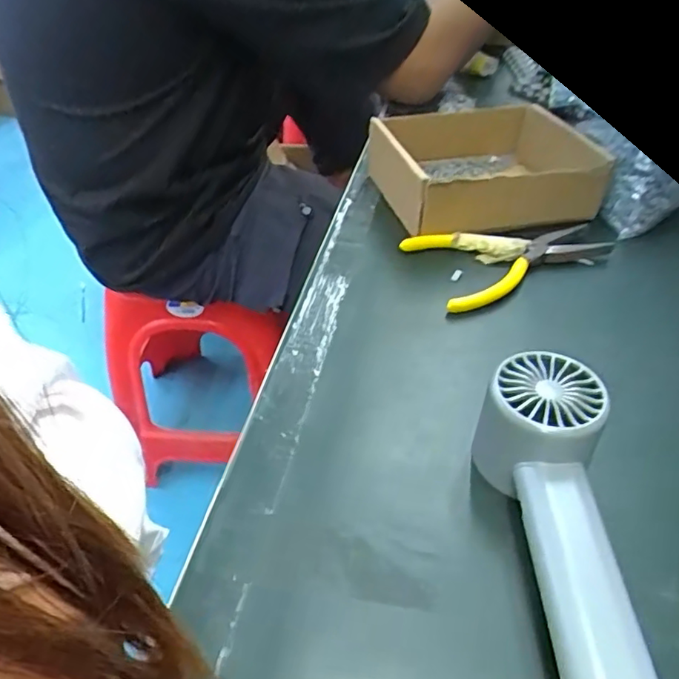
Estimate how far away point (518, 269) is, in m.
0.448
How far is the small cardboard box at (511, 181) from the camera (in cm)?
52.5
